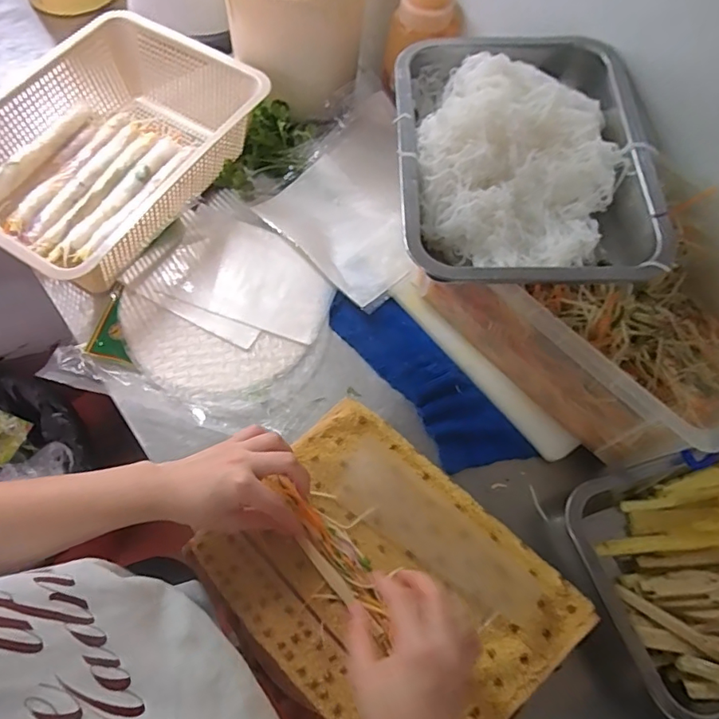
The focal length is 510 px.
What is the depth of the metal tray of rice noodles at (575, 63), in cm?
42.5
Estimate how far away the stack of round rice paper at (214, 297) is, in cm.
56.7
